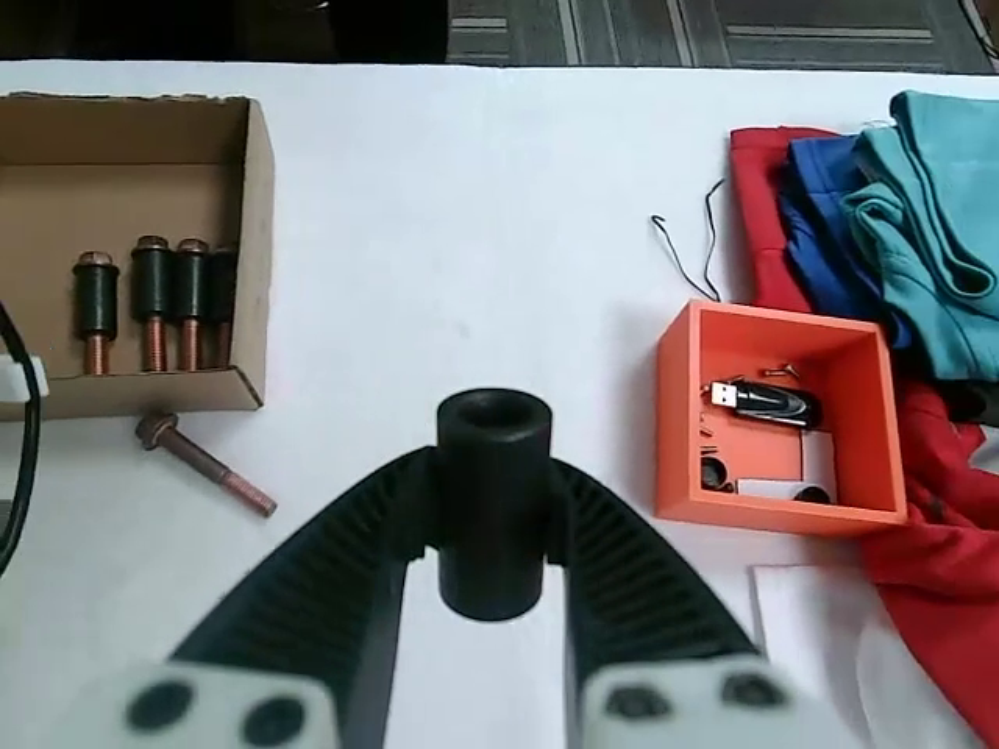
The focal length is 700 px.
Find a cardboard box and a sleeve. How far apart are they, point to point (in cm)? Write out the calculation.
Cardboard box: at (252, 205), depth: about 34.4 cm
Sleeve: at (492, 539), depth: about 13.0 cm
Difference in the image plane: about 16.8 cm
Depth difference = 34.4 - 13.0 = 21.4 cm
Total distance = sqrt(difference in the image plane^2 + depth difference^2) = sqrt(16.8^2 + 21.4^2) = 27.2 cm
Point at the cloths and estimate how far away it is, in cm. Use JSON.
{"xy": [937, 188], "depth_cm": 37.0}
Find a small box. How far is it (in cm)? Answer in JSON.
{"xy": [675, 423], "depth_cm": 35.0}
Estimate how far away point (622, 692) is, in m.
0.078
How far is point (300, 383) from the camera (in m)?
0.367
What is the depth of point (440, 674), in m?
0.322
